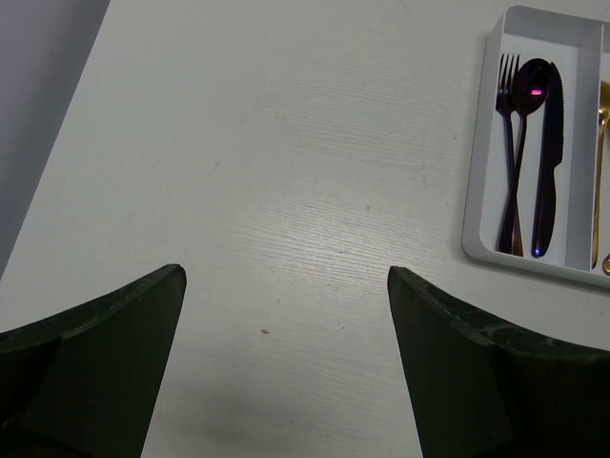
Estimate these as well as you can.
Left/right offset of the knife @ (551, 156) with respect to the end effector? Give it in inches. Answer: Right by 10.3 in.
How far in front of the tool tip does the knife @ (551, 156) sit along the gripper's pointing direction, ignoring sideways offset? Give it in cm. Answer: 21.7 cm.
